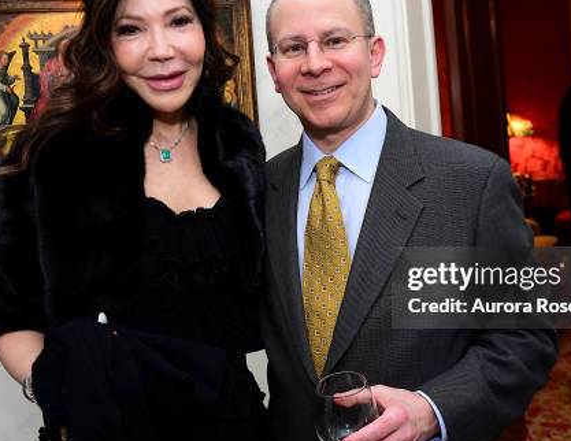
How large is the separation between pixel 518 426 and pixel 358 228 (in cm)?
263

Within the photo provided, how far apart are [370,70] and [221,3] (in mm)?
1082

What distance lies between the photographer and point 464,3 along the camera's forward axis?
294 centimetres

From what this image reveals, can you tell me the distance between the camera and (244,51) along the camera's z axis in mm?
2568

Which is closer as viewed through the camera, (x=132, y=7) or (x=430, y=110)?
(x=132, y=7)

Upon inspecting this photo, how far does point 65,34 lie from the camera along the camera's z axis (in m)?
2.39

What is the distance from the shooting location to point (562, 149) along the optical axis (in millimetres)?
7280

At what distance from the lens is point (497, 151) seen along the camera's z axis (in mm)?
3247

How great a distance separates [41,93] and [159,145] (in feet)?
2.95

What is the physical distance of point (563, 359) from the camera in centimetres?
526

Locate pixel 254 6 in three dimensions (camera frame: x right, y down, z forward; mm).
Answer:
(-112, -760, 2620)

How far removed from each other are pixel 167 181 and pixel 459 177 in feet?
2.17

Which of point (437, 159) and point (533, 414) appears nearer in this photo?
point (437, 159)

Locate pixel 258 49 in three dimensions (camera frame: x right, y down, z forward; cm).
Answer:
(-10, -61, 263)

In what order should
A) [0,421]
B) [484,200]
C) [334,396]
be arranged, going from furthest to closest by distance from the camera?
[0,421], [484,200], [334,396]

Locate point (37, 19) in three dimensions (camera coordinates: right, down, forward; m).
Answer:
(-0.81, -0.66, 2.44)

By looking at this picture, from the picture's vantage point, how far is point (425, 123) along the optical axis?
266cm

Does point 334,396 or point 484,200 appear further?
point 484,200

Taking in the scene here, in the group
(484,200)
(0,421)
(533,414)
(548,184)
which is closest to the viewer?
(484,200)

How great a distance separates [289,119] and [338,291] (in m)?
1.28

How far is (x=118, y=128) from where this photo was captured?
5.49 feet

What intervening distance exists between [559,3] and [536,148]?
1.91 meters

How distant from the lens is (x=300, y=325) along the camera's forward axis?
1509 millimetres
